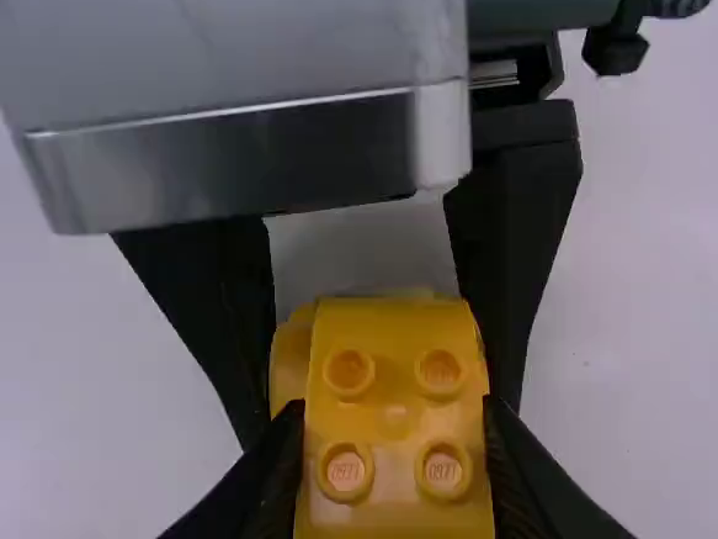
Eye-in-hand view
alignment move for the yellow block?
0.1 cm to the left, then 1.1 cm up

